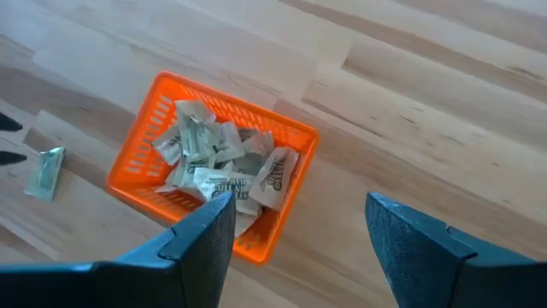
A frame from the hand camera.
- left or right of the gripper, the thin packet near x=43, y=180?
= left
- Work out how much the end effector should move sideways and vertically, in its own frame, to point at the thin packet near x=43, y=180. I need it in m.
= left: 0.272, then down: 0.078
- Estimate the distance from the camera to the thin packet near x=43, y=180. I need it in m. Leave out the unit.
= 0.305
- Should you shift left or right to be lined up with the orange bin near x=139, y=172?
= left
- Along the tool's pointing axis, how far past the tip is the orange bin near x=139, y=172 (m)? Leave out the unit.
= 0.141
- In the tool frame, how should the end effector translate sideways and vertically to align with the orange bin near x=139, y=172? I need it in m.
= left: 0.141, then down: 0.050
